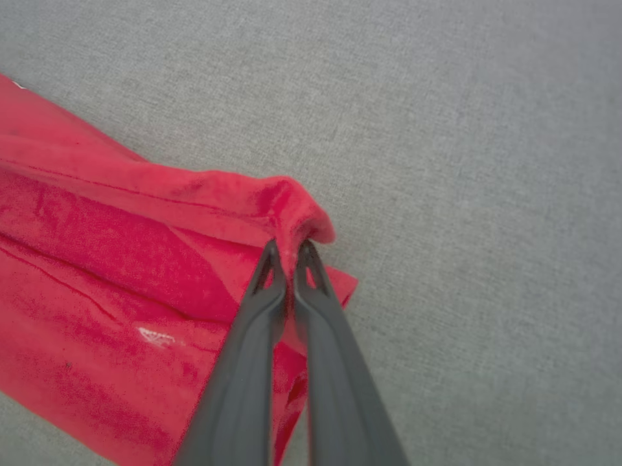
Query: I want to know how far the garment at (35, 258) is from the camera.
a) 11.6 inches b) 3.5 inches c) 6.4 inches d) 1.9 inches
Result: c) 6.4 inches
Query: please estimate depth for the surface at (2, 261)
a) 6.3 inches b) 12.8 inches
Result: a) 6.3 inches
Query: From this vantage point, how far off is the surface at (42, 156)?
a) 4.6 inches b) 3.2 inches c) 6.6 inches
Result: c) 6.6 inches
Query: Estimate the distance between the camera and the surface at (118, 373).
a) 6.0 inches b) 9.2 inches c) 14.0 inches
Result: a) 6.0 inches
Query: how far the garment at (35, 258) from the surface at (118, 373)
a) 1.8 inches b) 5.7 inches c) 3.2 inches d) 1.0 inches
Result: c) 3.2 inches
